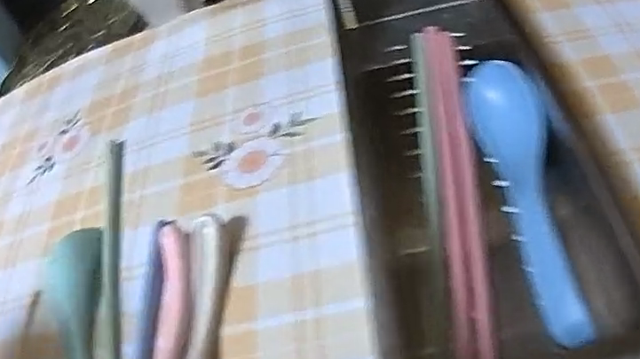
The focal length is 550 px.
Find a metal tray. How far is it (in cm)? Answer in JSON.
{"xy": [391, 1], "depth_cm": 34.0}
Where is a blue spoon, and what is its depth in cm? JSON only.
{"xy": [504, 105], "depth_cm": 24.6}
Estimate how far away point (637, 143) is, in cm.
24.6
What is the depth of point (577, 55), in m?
0.290
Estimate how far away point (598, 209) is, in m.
0.189
